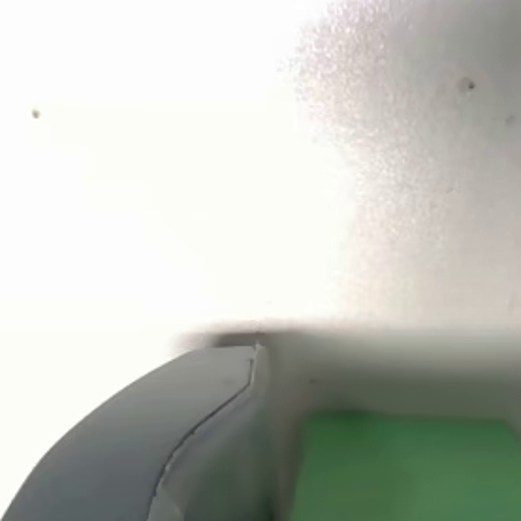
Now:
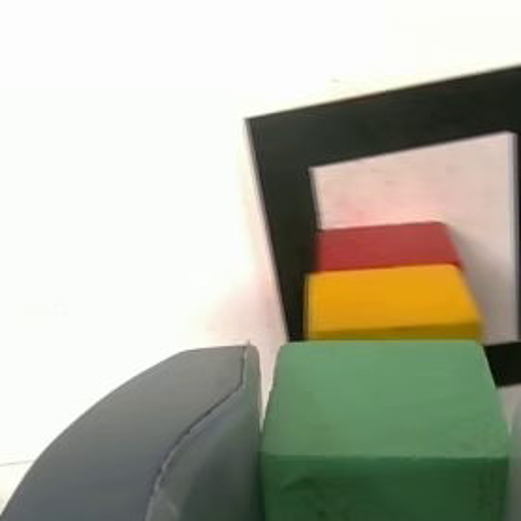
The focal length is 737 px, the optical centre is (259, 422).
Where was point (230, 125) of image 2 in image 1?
out of view
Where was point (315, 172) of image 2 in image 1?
out of view
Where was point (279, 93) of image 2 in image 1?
out of view
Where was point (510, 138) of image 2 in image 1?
out of view
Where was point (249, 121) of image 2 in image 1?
out of view
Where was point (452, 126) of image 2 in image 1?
out of view
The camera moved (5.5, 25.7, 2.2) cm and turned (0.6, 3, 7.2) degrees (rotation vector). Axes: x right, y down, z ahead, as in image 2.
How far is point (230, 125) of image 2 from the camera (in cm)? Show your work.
In image 1: out of view, so can't triangulate
Depth by eye ≈ 22.5 cm
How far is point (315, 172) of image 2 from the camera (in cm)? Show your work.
In image 1: out of view, so can't triangulate
Depth by eye ≈ 23.1 cm
